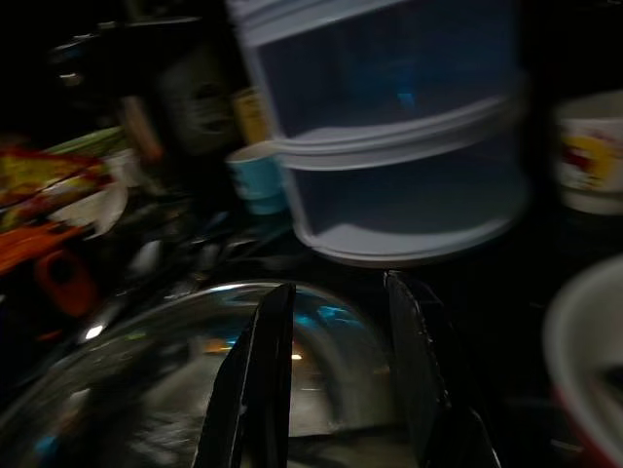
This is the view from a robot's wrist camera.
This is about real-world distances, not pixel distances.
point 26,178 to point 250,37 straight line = 60.3cm
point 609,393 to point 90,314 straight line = 39.6cm
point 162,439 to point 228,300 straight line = 8.0cm
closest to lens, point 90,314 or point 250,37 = point 250,37
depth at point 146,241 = 47.8cm
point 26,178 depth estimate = 70.1cm
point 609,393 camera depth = 17.7cm
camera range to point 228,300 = 24.3cm
